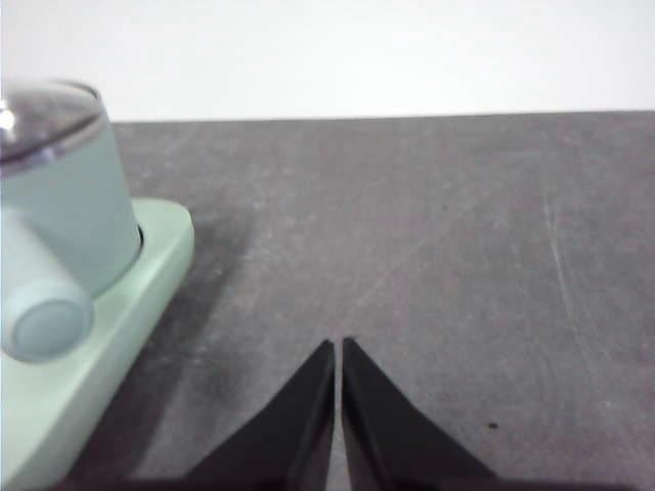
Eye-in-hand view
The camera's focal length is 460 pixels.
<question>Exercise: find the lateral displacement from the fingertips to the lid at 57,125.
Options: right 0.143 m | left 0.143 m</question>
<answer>left 0.143 m</answer>
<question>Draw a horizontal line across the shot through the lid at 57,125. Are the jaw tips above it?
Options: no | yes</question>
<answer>no</answer>
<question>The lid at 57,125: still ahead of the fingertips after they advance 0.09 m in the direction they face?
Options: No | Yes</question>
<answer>Yes</answer>
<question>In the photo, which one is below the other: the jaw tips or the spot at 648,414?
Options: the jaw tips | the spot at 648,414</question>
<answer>the spot at 648,414</answer>
